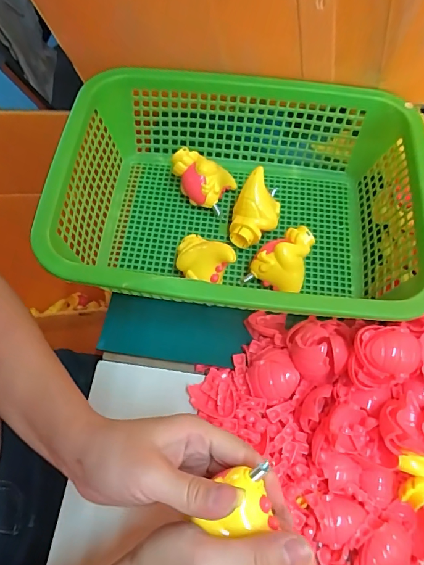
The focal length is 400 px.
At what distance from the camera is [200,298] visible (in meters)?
0.33

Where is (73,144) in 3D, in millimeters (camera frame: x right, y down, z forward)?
(-138, -131, 406)

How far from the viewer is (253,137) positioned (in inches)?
19.52

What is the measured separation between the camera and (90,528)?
0.998 ft

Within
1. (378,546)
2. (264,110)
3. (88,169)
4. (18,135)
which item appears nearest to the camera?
(378,546)

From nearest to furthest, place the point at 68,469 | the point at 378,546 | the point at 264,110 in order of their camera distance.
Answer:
the point at 68,469 < the point at 378,546 < the point at 264,110

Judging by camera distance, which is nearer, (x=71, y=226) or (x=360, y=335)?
(x=360, y=335)

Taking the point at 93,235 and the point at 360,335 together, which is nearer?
the point at 360,335

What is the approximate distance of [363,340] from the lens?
0.33 meters

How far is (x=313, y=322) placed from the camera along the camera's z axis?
1.189ft

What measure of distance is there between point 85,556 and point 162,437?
0.15 m

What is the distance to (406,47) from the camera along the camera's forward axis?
41.5cm

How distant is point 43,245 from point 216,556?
261 mm

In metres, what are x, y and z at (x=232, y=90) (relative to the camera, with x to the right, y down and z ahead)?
(0.019, -0.199, 0.458)

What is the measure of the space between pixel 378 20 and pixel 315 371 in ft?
1.07

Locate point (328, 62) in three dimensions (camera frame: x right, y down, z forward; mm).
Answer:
(116, -218, 447)

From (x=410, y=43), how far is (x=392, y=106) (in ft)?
0.18

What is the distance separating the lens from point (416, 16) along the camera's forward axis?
392mm

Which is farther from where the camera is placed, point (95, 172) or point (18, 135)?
point (18, 135)

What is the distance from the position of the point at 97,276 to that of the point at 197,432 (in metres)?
0.15

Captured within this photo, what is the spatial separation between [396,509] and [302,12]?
1.463 ft

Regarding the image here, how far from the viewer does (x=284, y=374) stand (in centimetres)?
34.5

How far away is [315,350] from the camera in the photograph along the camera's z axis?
0.34m
